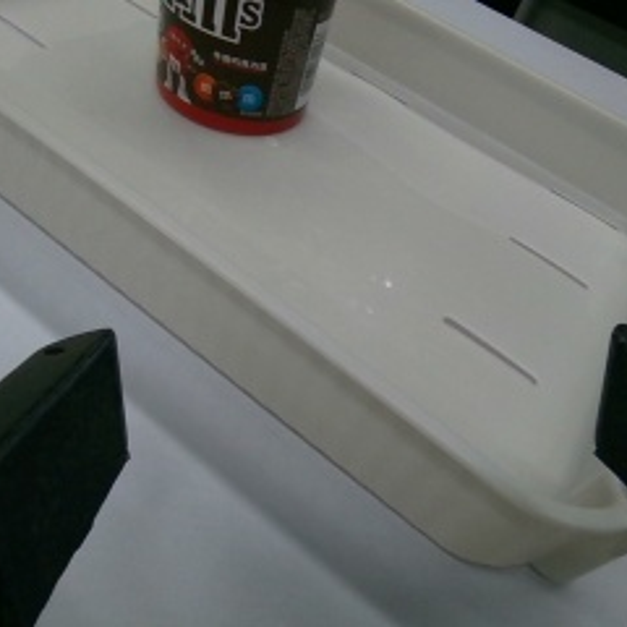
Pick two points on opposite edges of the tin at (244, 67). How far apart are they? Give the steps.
Physical size ≈ 6.2 cm
Edge pixels: (158, 67), (317, 67)
Apparent size = 317 - 158 = 159 px
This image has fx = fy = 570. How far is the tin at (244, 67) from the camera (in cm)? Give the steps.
Distance = focal length * physical size / apparent size = 570 * 6.2 / 159 = 22.2 cm
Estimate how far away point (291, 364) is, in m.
0.133
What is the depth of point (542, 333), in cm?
19.9
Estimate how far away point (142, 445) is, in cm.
14.1
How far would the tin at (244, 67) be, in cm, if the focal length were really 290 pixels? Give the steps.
Distance = focal length * physical size / apparent size = 290 * 6.2 / 159 = 11.3 cm
